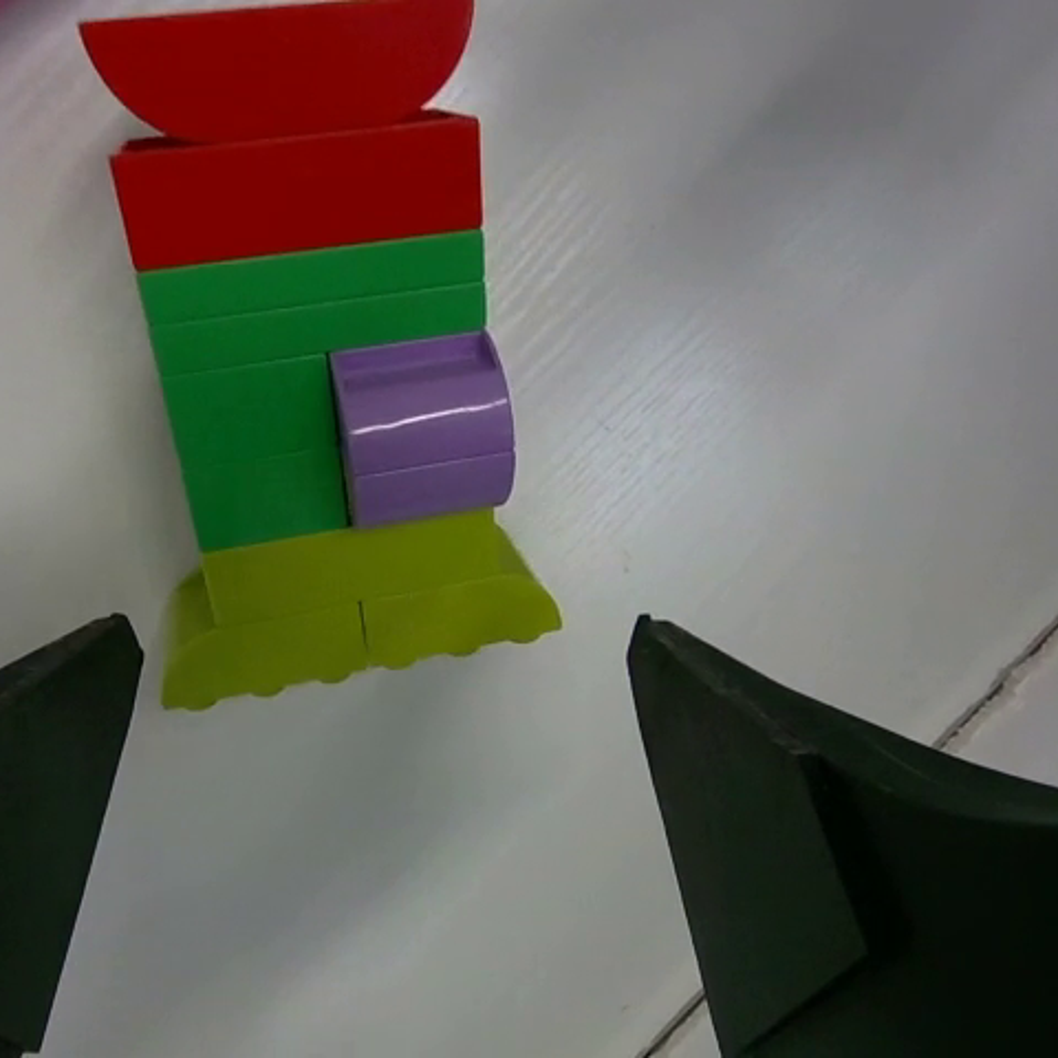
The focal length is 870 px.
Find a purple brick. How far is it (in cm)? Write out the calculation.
Pixel: (417, 402)
Edge pixels: (341, 416), (508, 390)
Size in pixels = √((508 - 341)² + (416 - 390)²) = 169 px
Actual size ≈ 3.2 cm
Depth = focal length · actual size / size in pixels = 870 · 3.2 / 169 = 16.5 cm
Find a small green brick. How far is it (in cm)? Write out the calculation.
Pixel: (256, 285)
Edge pixels: (142, 300), (483, 254)
Size in pixels = √((483 - 142)² + (300 - 254)²) = 344 px
Actual size ≈ 6.3 cm
Depth = focal length · actual size / size in pixels = 870 · 6.3 / 344 = 15.9 cm
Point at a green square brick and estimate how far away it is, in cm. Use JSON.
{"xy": [281, 497], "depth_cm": 17.6}
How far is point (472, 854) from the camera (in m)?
0.250
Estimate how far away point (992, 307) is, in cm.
24.6
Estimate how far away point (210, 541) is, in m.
0.178
